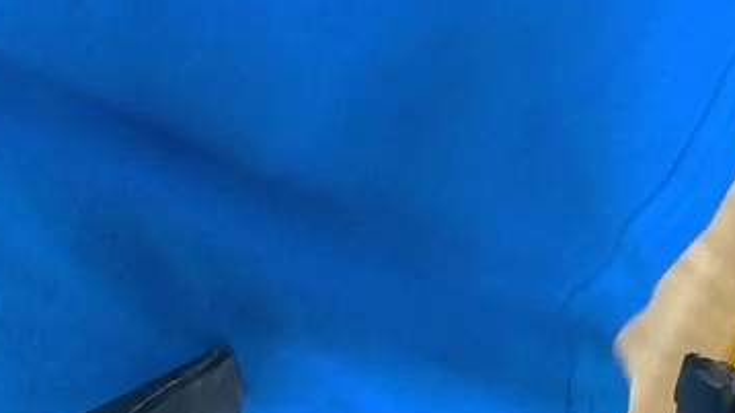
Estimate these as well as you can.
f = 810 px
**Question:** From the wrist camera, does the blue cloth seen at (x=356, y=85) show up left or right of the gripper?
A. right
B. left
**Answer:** B. left

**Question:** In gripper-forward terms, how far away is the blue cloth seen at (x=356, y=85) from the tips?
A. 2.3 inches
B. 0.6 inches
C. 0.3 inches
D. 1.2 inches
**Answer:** D. 1.2 inches

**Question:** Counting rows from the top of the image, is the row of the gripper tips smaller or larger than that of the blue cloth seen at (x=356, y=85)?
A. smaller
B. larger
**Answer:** B. larger

